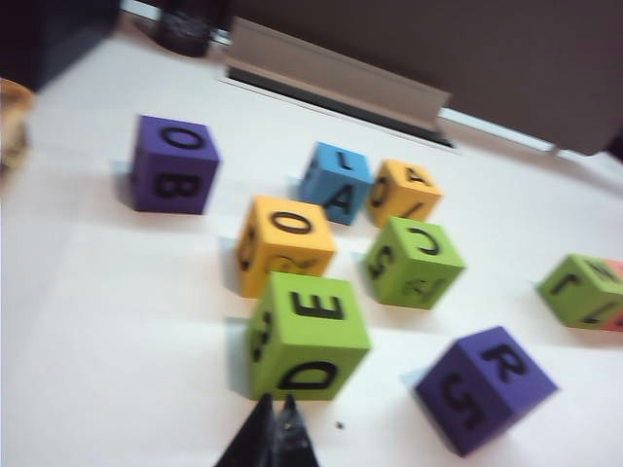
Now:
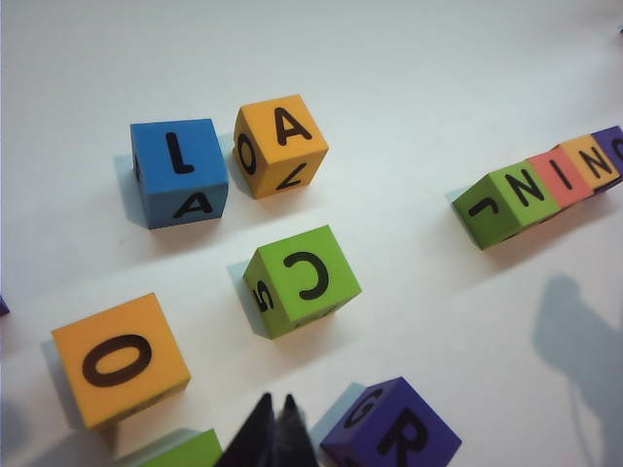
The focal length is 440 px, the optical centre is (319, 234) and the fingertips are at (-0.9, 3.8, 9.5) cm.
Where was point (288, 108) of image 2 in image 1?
[414, 170]
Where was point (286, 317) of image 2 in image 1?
[408, 257]
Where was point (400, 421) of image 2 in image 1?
[500, 349]
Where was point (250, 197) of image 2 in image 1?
[372, 226]
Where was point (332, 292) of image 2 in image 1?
[442, 256]
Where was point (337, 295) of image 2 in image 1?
[446, 259]
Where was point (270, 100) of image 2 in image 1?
[403, 163]
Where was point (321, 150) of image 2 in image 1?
[437, 194]
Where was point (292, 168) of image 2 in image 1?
[412, 203]
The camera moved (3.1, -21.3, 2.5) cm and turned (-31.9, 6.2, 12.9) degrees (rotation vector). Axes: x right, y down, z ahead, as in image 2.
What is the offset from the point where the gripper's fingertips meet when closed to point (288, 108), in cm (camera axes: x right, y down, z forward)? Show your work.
Match in image 1: (414, 170)
Lens distortion: small
With the camera's turn undone = (414, 170) rotated by (31.9, -6.2, -12.9) degrees = (331, -154)
Shift in y = -154 − 108 = -262 px
Pixels from centre = -154 − 234 = -388 px
Depth = (focal length × move down − pixels from centre × move ahead) / shift = (440 × (-21.3) − (-388) × 2.5) / (-262) = (-9372 − (-970)) / (-262) = -8402 / (-262) = 32.1 cm
Right of the camera = (x − centre x) × depth / focal length = (288 − 319) × 32.1 / 440 = -2.3 cm
Down from the camera = (y − centre y) × depth / focal length = (108 − 234) × 32.1 / 440 = -9.2 cm
From the fingertips = (right, down, depth) − fingertips = (-2.3, -9.2, 32.1) − (-0.9, 3.8, 9.5) = (-1.4, -13.0, 22.6) cm
Between the fingers? no
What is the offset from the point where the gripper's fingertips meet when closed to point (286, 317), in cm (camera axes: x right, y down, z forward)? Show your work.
Match in image 1: (408, 257)
Lens distortion: small
With the camera's turn undone = (408, 257) rotated by (31.9, -6.2, -12.9) degrees = (341, -24)
Shift in y = -24 − 317 = -341 px
Pixels from centre = -24 − 234 = -258 px
Depth = (focal length × move down − pixels from centre × move ahead) / shift = (440 × (-21.3) − (-258) × 2.5) / (-341) = (-9372 − (-645)) / (-341) = -8727 / (-341) = 25.6 cm
Right of the camera = (x − centre x) × depth / focal length = (286 − 319) × 25.6 / 440 = -1.9 cm
Down from the camera = (y − centre y) × depth / focal length = (317 − 234) × 25.6 / 440 = 4.8 cm
From the fingertips = (right, down, depth) − fingertips = (-1.9, 4.8, 25.6) − (-0.9, 3.8, 9.5) = (-1.0, 1.0, 16.1) cm
Between the fingers? no
